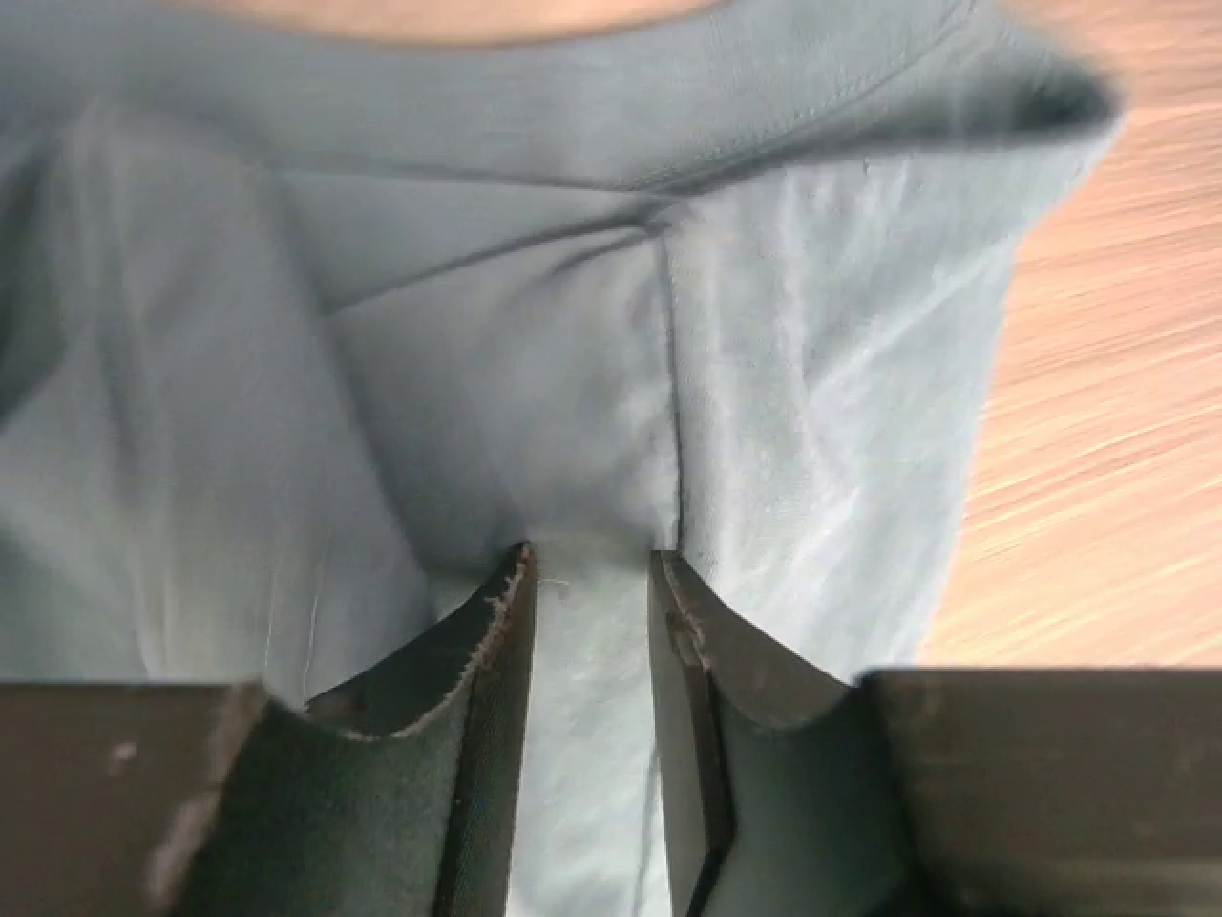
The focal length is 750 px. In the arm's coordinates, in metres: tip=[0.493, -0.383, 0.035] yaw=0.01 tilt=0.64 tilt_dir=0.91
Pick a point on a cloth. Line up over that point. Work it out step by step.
Cloth: pixel (367, 319)
Where the gripper would land: (579, 537)
Gap right in the picture ≈ -0.037 m
Gap up in the picture ≈ 0.048 m
Picture right, in the arm's axes = (cos(yaw), sin(yaw)) = (cos(0.01), sin(0.01)) = (1.000, 0.010)
Picture up, in the arm's axes = (-sin(yaw), cos(yaw)) = (-0.010, 1.000)
Move = gap right × picture right + gap up × picture up = -0.037 × (1.000, 0.010) + 0.048 × (-0.010, 1.000) = (-0.037, 0.048) m
Target = tip + move = (0.493, -0.383) + (-0.037, 0.048) = (0.456, -0.335) m
Length of the move = √((-0.037)² + 0.048²) = 0.061 m
Lined up already (within 0.02 m)? 0.061 ≥ 0.02, so no
